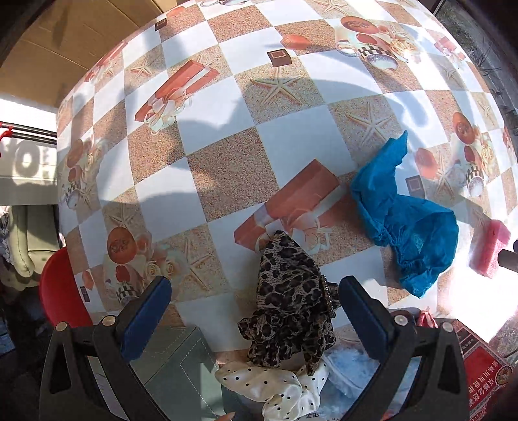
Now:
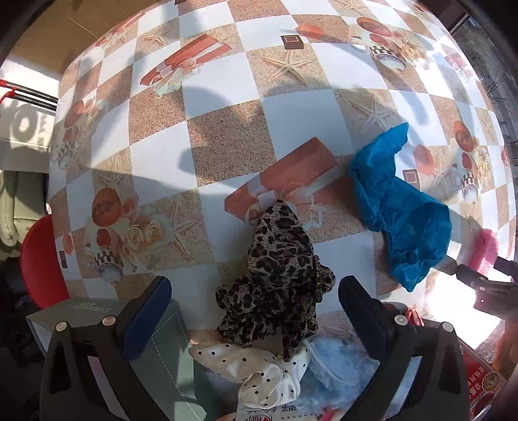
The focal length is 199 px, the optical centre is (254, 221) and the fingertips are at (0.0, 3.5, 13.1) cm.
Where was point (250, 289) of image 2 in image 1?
[267, 318]
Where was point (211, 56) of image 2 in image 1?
[200, 84]
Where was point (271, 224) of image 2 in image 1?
[274, 257]
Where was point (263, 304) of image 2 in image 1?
[283, 329]
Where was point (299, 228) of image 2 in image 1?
[302, 254]
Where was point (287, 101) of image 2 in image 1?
[283, 124]
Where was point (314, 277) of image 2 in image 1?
[323, 298]
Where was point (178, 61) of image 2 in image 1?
[168, 93]
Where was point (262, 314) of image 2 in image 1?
[284, 337]
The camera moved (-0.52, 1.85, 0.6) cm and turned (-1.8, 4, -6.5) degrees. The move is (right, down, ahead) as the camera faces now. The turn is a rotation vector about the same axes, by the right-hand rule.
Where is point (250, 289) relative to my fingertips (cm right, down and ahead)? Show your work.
Same point in image 1: (267, 318)
Lens distortion: too large to triangulate
Depth ~ 13.9 cm
Right of the camera ~ -0.3 cm
Down from the camera ~ 4.9 cm
Offset = (right, down, depth) - fingertips = (-0.3, 4.9, 13.9) - (0.0, 3.5, 13.1) = (-0.3, 1.4, 0.8) cm
Between the fingers? maybe
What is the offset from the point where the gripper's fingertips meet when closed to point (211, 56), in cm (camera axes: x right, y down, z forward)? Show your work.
Same point in image 1: (200, 84)
Lens distortion: too large to triangulate
Depth ~ 14.5 cm
Right of the camera ~ -4.2 cm
Down from the camera ~ -16.5 cm
Offset = (right, down, depth) - fingertips = (-4.2, -16.5, 14.5) - (0.0, 3.5, 13.1) = (-4.2, -20.0, 1.4) cm
Between the fingers? no
